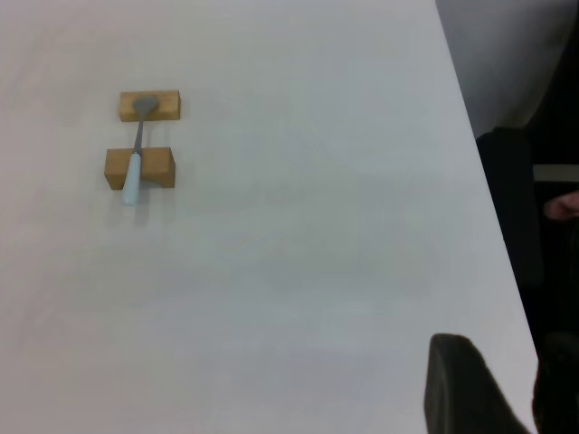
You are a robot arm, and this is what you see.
1. depth of the spoon at (136,162)
(1) 240 mm
(2) 511 mm
2
2. Give the depth of the surface at (43,333) relative to the camera.
(1) 471 mm
(2) 962 mm
1
3. Which of the surface at (90,211) and the surface at (552,64) is at the greater distance from the camera?
(1) the surface at (552,64)
(2) the surface at (90,211)
1
4. What depth does the camera see the surface at (544,70) at?
(1) 1489 mm
(2) 943 mm
(3) 2353 mm
(4) 3717 mm
2
5. How far apart are the surface at (544,70) and the spoon at (136,162) in real space, point to point?
(1) 749 mm
(2) 1601 mm
1
6. Checking: how far is the surface at (319,214) from my camera right now?
(1) 540 mm
(2) 960 mm
1
